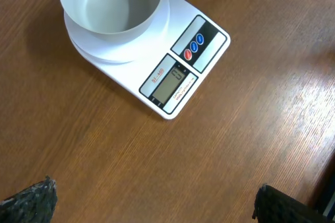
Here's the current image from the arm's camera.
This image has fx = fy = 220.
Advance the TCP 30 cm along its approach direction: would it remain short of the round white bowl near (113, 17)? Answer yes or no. No.
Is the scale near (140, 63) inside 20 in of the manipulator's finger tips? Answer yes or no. Yes.
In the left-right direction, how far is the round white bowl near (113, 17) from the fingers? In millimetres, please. The side-to-side move that centers the gripper on the round white bowl near (113, 17) is 61 mm left.
